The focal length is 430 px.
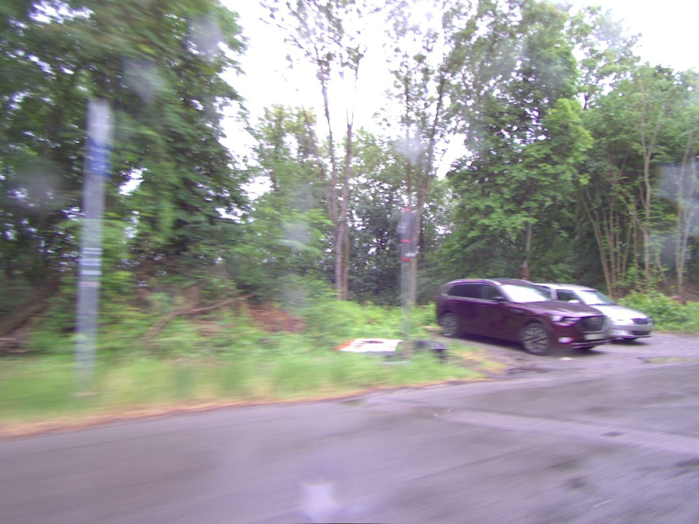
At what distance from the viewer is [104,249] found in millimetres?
9120

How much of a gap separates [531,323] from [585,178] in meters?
20.3

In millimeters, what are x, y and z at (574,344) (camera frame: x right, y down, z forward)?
(5024, 1775, 9638)

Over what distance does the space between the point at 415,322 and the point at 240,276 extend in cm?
635

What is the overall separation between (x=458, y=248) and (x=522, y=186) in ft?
18.7

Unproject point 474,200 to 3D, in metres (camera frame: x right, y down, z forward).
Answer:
(6.98, -3.30, 24.16)

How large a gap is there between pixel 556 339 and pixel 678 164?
22.7 metres

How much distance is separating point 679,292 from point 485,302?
617 inches

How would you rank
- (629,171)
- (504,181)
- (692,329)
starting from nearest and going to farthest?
(692,329), (504,181), (629,171)

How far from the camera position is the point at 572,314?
32.2 feet

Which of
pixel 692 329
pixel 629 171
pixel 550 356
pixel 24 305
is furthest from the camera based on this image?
pixel 629 171

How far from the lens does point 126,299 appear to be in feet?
35.7

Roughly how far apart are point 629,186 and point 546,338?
21864 mm

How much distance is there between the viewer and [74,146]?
18784 mm

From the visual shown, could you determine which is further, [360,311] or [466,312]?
[360,311]

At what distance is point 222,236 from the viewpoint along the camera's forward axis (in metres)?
18.6

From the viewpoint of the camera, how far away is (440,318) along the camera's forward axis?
1317 centimetres

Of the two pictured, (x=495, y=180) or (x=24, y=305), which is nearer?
(x=24, y=305)

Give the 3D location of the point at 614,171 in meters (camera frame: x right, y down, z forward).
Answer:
(17.32, -5.71, 28.30)

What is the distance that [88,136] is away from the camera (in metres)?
5.14

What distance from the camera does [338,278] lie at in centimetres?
2596

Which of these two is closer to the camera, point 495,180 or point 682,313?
point 682,313

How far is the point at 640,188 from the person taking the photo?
2594 centimetres
